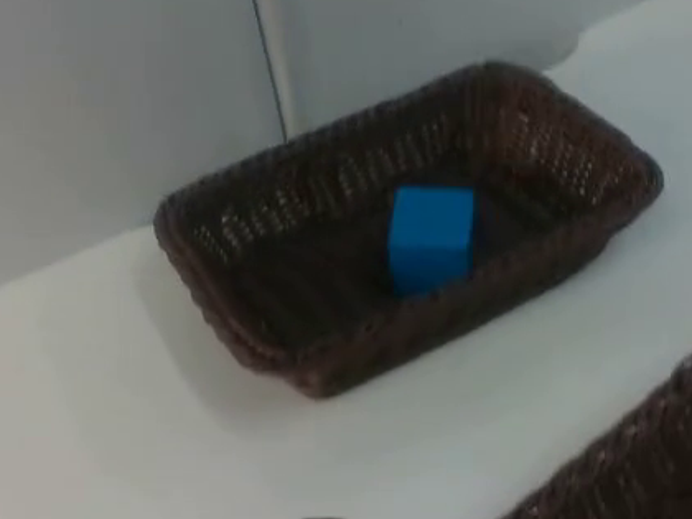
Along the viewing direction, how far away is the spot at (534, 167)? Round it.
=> Approximately 72 cm
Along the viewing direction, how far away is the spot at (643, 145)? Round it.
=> Approximately 76 cm
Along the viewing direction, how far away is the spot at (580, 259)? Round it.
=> Approximately 64 cm
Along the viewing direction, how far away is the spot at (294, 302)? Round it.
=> Approximately 66 cm
